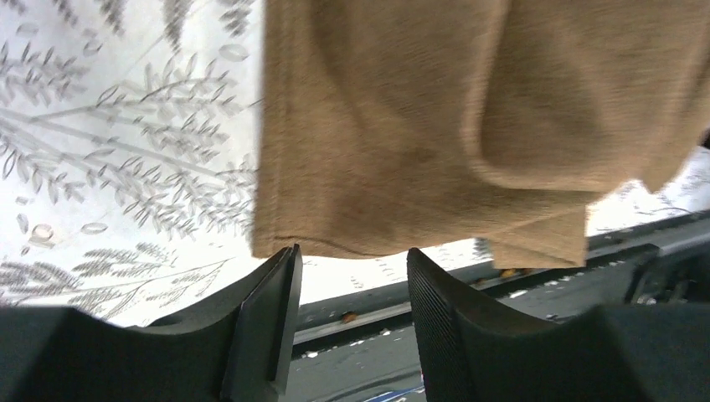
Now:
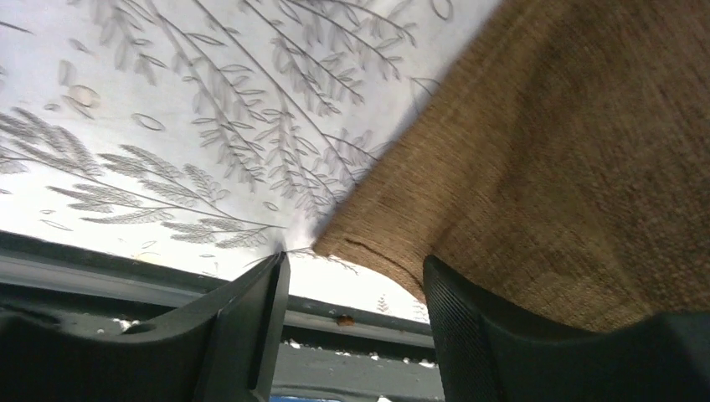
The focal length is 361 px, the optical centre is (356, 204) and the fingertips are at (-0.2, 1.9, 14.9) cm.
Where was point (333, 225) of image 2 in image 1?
[258, 230]
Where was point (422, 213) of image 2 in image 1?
[322, 190]
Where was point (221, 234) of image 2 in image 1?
[194, 286]
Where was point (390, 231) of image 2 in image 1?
[307, 215]
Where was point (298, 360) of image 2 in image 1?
[325, 368]
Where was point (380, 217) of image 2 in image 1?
[291, 207]
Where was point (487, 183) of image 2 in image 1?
[352, 141]
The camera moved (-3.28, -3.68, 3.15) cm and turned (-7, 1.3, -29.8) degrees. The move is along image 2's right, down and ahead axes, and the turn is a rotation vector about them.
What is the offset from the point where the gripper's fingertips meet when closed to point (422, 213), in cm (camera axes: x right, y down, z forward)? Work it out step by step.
In image 1: (322, 190)
Lens distortion: small
Without the rotation = (322, 190) rotated by (7, -1.3, 29.8) degrees = (337, 130)
Parallax in x = 337 - 422 = -85 px
Pixels from centre = 337 - 356 = -19 px
Depth = (focal length * move right - pixels from centre * move ahead) / parallax = (361 * (-3.28) - (-19) * 3.15) / (-85) = (-1184.08 - (-59.85)) / (-85) = -1124.23 / (-85) = 13.2 cm
Right of the camera = (x - centre x) * depth / focal length = (422 - 356) * 13.2 / 361 = 2.4 cm
Down from the camera = (y - centre y) * depth / focal length = (213 - 204) * 13.2 / 361 = 0.3 cm
Offset = (right, down, depth) - fingertips = (2.4, 0.3, 13.2) - (-0.2, 1.9, 14.9) = (2.6, -1.6, -1.7) cm
Would closing now pinch that exact spot? no
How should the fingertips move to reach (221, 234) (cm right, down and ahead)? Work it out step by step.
In image 1: (194, 286)
Lens distortion: small
Without the rotation = (194, 286) rotated by (7, -1.3, 29.8) degrees = (177, 150)
Parallax in y = 150 - 234 = -84 px
Pixels from centre = 150 - 204 = -54 px
Depth = (focal length * move down - pixels from centre * move ahead) / parallax = (361 * (-3.68) - (-54) * 3.15) / (-84) = (-1328.48 - (-170.1)) / (-84) = -1158.38 / (-84) = 13.8 cm
Right of the camera = (x - centre x) * depth / focal length = (221 - 356) * 13.8 / 361 = -5.2 cm
Down from the camera = (y - centre y) * depth / focal length = (234 - 204) * 13.8 / 361 = 1.1 cm
Offset = (right, down, depth) - fingertips = (-5.2, 1.1, 13.8) - (-0.2, 1.9, 14.9) = (-5.0, -0.8, -1.1) cm
Would closing now pinch that exact spot? maybe
